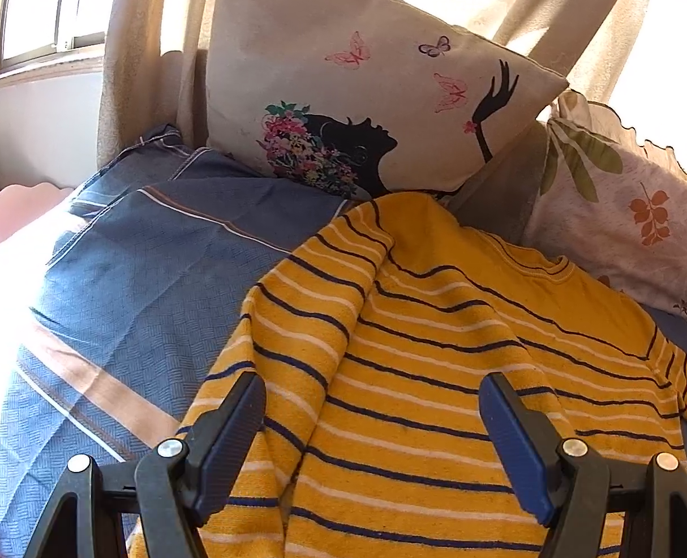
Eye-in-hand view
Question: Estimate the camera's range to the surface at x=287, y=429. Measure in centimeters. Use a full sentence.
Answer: Looking through the camera, the surface at x=287, y=429 is about 18.2 cm away.

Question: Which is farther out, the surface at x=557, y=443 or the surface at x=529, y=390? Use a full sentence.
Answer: Ranking the surface at x=557, y=443 and the surface at x=529, y=390 by depth, the farther comes out as the surface at x=529, y=390.

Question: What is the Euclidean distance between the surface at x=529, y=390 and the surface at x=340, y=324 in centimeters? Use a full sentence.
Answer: The 3D distance between the surface at x=529, y=390 and the surface at x=340, y=324 comes to 14.8 cm.

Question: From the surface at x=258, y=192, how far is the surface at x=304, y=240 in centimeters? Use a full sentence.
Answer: Taking depth into account, the surface at x=258, y=192 and the surface at x=304, y=240 are 9.0 cm apart.

